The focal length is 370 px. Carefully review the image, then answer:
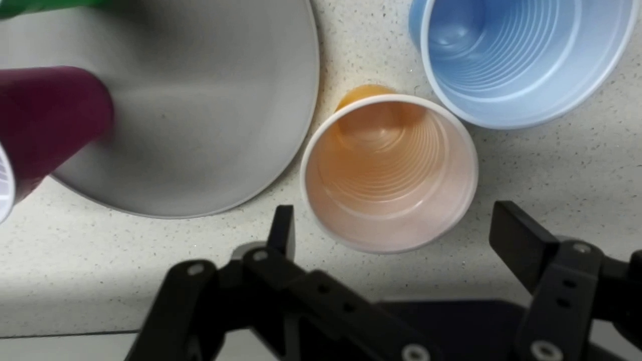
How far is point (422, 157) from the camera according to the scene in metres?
0.271

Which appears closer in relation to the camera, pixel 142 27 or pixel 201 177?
pixel 142 27

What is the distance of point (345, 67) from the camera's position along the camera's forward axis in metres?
0.280

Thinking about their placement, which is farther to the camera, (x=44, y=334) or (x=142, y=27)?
(x=44, y=334)

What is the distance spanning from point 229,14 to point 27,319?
0.395m

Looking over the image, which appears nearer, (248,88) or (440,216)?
(440,216)

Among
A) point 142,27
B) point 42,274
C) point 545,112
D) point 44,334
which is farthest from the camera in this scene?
point 44,334

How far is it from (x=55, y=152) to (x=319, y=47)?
0.187m

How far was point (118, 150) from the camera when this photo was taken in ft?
1.015

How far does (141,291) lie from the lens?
37.8 cm

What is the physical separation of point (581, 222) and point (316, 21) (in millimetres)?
286

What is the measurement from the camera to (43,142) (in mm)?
214

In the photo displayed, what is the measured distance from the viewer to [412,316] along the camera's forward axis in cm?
9.2

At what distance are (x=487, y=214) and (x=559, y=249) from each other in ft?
0.718

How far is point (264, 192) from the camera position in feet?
1.074

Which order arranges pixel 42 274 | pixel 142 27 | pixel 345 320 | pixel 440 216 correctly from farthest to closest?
pixel 42 274 → pixel 142 27 → pixel 440 216 → pixel 345 320

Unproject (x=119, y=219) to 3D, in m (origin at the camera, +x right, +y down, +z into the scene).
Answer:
(-0.191, 0.036, 0.344)

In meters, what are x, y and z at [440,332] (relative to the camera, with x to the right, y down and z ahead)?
(0.027, 0.036, 0.086)

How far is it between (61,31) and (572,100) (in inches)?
13.20

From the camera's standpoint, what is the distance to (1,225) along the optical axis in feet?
1.152

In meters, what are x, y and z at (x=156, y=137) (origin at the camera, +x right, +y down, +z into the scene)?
(-0.138, -0.036, 0.305)

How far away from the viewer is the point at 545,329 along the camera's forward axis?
7.6 cm
